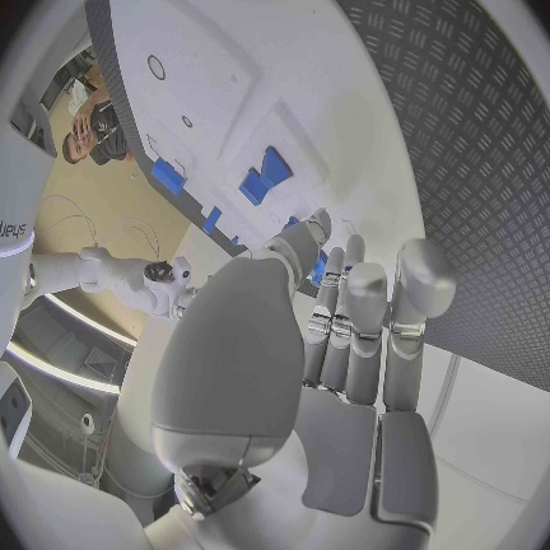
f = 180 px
<question>In terms of depth, which comes first from the camera: point [238, 139] or point [283, 204]?</question>
<answer>point [238, 139]</answer>
<question>What depth would a depth sensor at the camera report for the gear at [266, 172]?</question>
<answer>about 107 mm</answer>
<question>In three-dimensional space, how far apart are point [238, 139] and the gear at [266, 172]?</question>
<answer>about 48 mm</answer>
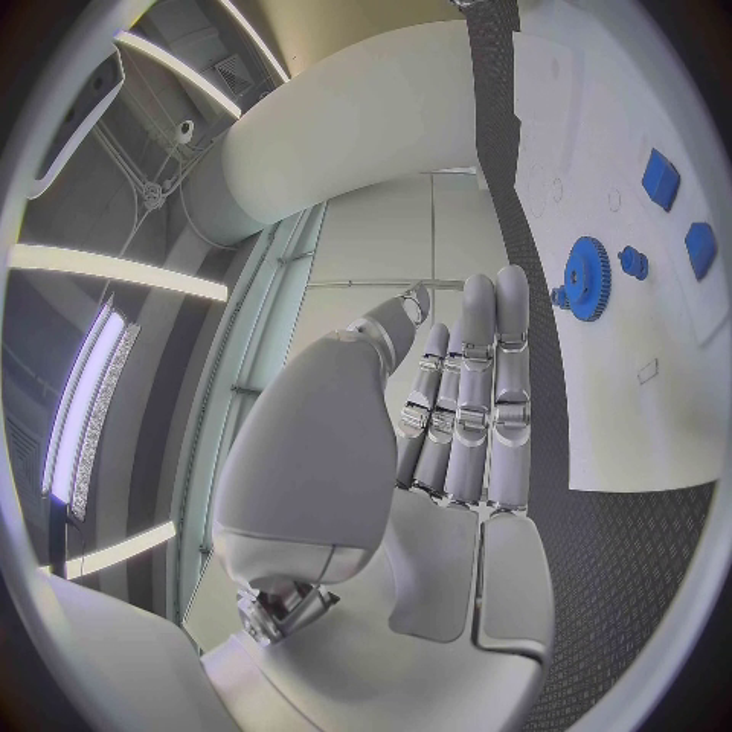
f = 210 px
<question>In terms of depth, which comes first from the camera: point [301, 215] or point [227, 221]?</question>
<answer>point [227, 221]</answer>
<question>What depth would a depth sensor at the camera report for point [200, 401]?</question>
<answer>about 1250 mm</answer>
<question>In three-dimensional space, how far apart are point [293, 188] and point [485, 154]?</question>
<answer>about 1405 mm</answer>
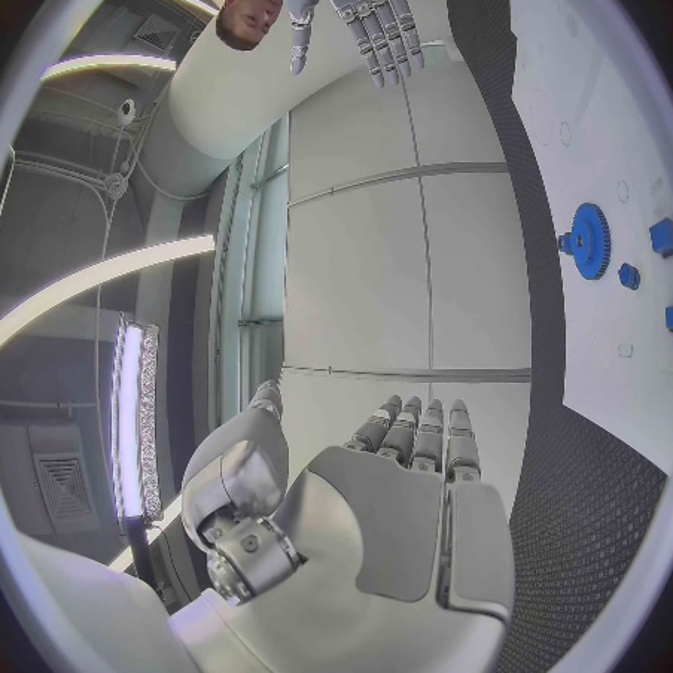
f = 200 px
<question>In terms of depth, which comes first from the camera: point [326, 325] or point [176, 310]?</question>
<answer>point [326, 325]</answer>
<question>What depth would a depth sensor at the camera report for point [301, 407]?</question>
<answer>about 1147 mm</answer>
<question>In three-dimensional space, how far apart are point [176, 310] and point [301, 407]?</question>
<answer>about 1302 mm</answer>
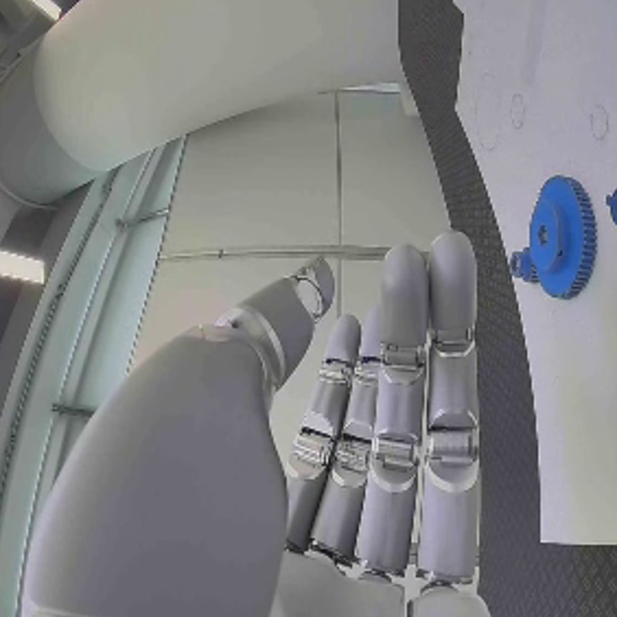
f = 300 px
<question>In terms of depth, which comes first from the camera: point [235, 265] or point [82, 289]?</question>
<answer>point [235, 265]</answer>
<question>What depth would a depth sensor at the camera report for point [16, 565]?</question>
<answer>about 781 mm</answer>
<question>In three-dimensional space, how far apart are point [235, 265] and point [333, 184]?</question>
<answer>about 527 mm</answer>
